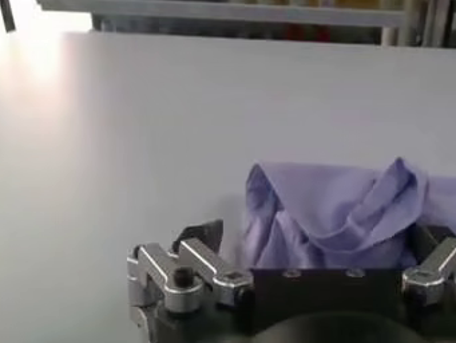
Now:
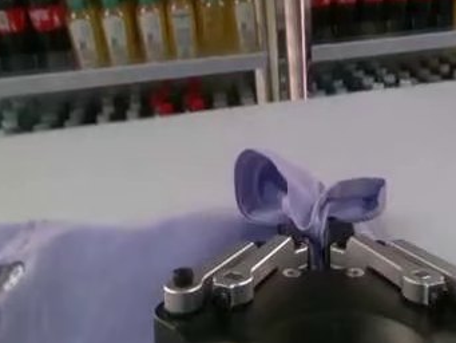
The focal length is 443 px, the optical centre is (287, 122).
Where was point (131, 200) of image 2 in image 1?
[302, 100]
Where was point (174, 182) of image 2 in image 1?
[338, 94]
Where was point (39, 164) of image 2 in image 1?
[218, 61]
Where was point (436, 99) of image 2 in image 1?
out of view
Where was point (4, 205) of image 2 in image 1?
[196, 85]
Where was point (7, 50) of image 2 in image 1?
out of view
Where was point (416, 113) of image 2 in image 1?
out of view
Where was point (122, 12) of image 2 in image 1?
out of view
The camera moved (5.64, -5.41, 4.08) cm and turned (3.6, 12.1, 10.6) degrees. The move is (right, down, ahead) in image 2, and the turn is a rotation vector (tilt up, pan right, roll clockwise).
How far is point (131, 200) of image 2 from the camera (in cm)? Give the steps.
Match in image 1: (302, 100)
Lens distortion: small
With the camera's turn undone = (302, 100) rotated by (-3.6, -12.1, -10.6) degrees = (206, 134)
Parallax in x = 206 - 131 = 75 px
Pixels from centre = 206 - 287 = -81 px
Depth = (focal length * move right - pixels from centre * move ahead) / parallax = (443 * 5.64 - (-81) * 4.08) / 75 = (2498.52 - (-330.48)) / 75 = 2829 / 75 = 37.7 cm
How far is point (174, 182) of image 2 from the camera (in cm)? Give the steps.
Match in image 1: (338, 94)
Lens distortion: small
With the camera's turn undone = (338, 94) rotated by (-3.6, -12.1, -10.6) degrees = (241, 122)
Parallax in x = 241 - 174 = 67 px
Pixels from centre = 241 - 287 = -46 px
Depth = (focal length * move right - pixels from centre * move ahead) / parallax = (443 * 5.64 - (-46) * 4.08) / 67 = (2498.52 - (-187.68)) / 67 = 2686.2 / 67 = 40.1 cm
